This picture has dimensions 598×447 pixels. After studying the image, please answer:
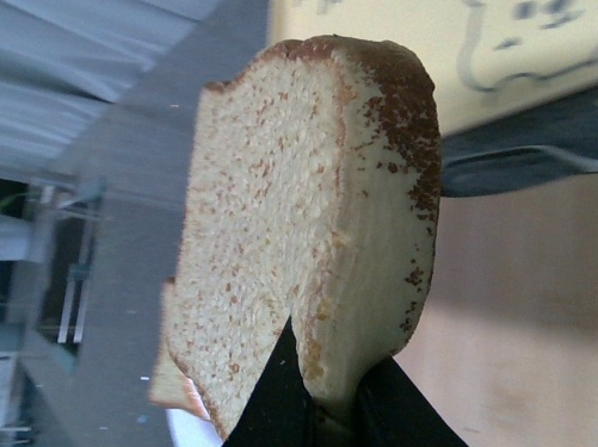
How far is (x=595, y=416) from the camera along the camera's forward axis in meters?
0.172

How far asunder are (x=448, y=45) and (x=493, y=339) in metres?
0.158

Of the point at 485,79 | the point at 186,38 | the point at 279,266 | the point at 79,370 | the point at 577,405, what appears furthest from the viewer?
the point at 79,370

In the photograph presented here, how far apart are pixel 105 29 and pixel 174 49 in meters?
0.098

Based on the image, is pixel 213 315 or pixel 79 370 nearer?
pixel 213 315

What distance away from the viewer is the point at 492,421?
0.208 m

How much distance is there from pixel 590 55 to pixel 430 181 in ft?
0.566

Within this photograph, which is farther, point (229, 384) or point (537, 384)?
point (537, 384)

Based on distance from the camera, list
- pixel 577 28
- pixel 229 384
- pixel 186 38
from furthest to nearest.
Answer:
pixel 186 38, pixel 577 28, pixel 229 384

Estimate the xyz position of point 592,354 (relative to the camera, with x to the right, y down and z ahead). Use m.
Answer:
(0.104, 0.047, 0.176)

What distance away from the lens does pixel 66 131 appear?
1170 millimetres

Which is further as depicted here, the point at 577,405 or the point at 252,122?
the point at 577,405

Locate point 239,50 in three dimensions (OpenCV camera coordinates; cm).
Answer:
(-6.3, -18.3, 49.5)

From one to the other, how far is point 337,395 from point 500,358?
0.521 ft

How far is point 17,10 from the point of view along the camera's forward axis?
1.922 ft

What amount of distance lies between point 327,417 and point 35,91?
1.017 m

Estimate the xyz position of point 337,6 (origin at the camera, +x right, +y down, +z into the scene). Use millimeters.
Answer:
(29, -167, 361)

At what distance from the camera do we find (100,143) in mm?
1005

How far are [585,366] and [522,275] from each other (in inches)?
1.61

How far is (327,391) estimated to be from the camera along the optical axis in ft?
0.242

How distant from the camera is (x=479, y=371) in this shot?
0.709ft

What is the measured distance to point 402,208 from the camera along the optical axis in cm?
7.5

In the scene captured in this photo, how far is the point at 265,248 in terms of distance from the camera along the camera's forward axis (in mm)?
119
